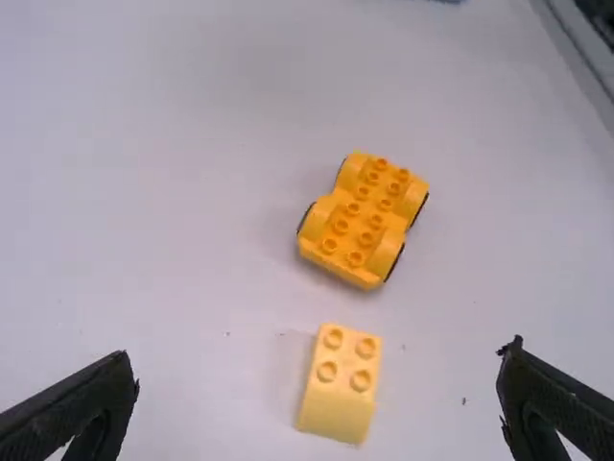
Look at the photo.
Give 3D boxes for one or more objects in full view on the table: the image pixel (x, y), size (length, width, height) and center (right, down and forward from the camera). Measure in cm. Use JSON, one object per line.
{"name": "yellow toy brick", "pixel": [339, 403], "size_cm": [4.7, 3.2, 2.3], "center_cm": [1.6, 7.4, 18.2]}
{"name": "yellow toy brick", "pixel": [356, 231], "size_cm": [9.2, 5.7, 3.3], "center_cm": [3.7, -0.8, 23.7]}

